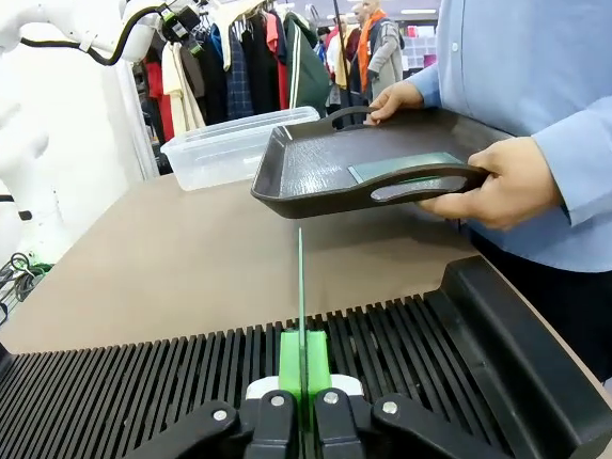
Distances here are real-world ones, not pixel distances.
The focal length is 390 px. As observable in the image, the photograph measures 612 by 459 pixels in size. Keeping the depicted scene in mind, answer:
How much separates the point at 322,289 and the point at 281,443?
0.26 m

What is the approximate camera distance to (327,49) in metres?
4.09

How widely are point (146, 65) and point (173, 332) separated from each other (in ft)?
6.44

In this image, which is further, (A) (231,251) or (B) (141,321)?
(A) (231,251)

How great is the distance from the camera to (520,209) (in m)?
0.28

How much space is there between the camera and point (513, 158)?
277 millimetres

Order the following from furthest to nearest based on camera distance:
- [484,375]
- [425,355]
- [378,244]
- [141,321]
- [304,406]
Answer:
[378,244] > [141,321] > [425,355] > [484,375] > [304,406]

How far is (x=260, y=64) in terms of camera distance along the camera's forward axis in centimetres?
179.9

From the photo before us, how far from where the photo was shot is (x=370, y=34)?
3.04 metres

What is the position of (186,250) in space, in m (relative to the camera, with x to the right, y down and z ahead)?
(-0.156, 0.026, 0.487)

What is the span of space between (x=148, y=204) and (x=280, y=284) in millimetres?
496

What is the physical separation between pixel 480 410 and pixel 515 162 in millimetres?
192

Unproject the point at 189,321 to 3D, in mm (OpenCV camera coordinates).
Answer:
(-105, 83, 330)

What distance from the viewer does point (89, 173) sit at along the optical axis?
1.79 m

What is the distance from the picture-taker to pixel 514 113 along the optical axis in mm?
374

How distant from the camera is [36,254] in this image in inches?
31.90

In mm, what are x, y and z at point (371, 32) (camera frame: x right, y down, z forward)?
(568, -1717, 3026)

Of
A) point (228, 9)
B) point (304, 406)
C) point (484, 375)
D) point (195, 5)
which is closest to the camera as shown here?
point (304, 406)

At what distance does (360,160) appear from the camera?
485 millimetres

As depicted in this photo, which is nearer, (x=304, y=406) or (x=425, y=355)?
(x=304, y=406)

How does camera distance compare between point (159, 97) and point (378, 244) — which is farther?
point (159, 97)

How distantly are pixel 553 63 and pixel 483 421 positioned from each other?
0.34 m

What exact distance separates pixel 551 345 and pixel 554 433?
0.191 feet
